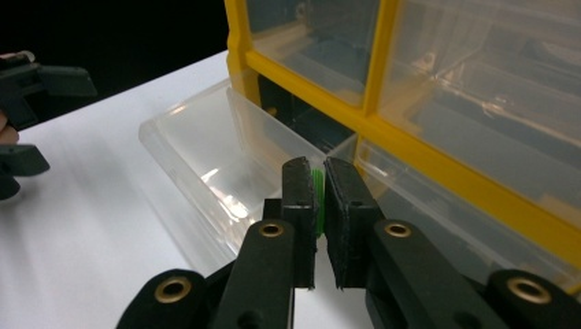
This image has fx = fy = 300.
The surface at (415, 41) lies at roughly 5.3 in from the camera.
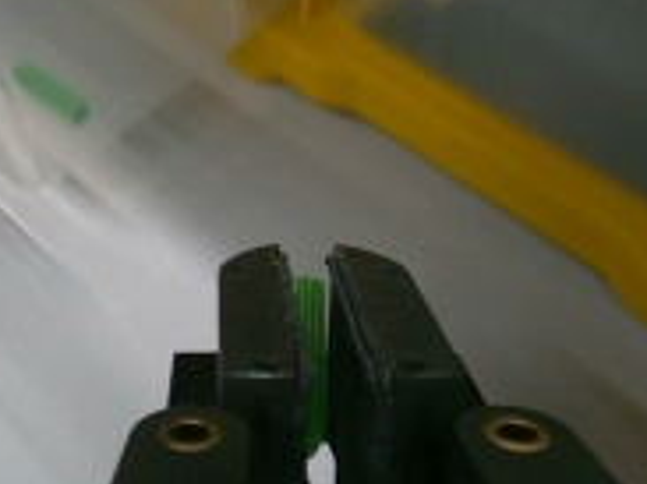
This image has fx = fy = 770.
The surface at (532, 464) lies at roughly 2.6 in from the camera.
